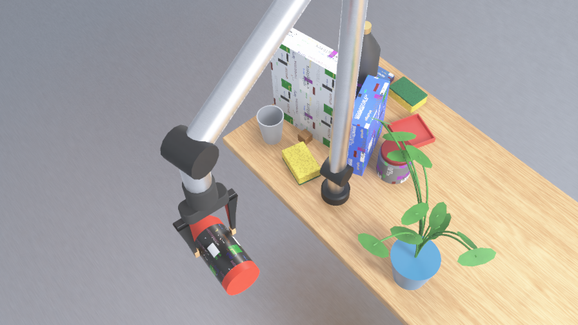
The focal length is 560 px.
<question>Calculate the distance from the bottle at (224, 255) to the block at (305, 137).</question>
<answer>About 0.62 m</answer>
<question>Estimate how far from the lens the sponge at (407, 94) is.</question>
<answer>About 1.56 m</answer>
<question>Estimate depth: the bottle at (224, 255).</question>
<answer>About 0.94 m</answer>
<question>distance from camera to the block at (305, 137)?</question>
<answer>About 1.50 m</answer>
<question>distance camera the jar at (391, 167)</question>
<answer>About 1.37 m</answer>
